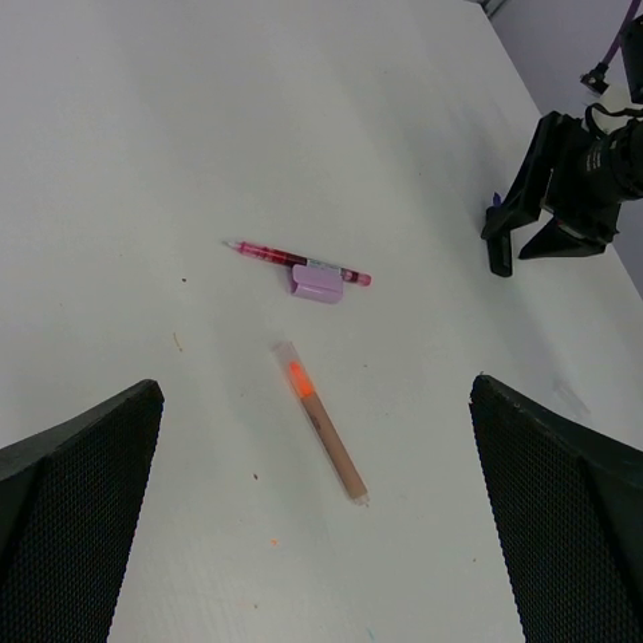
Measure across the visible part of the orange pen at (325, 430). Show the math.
Real span ≈ 12.2 cm
Opposite edges: (281, 344), (363, 504)
Apparent span = √((363 - 281)² + (504 - 344)²) = 180 px
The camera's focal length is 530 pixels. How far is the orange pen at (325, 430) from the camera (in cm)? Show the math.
Distance from the camera = focal length · real span / apparent span = 530 · 12.2 / 180 = 35.9 cm
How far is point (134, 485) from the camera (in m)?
0.128
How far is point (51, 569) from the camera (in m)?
0.089
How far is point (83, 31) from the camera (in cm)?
39.2
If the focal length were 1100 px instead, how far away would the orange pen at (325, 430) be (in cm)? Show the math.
Distance from the camera = focal length · real span / apparent span = 1100 · 12.2 / 180 = 74.6 cm
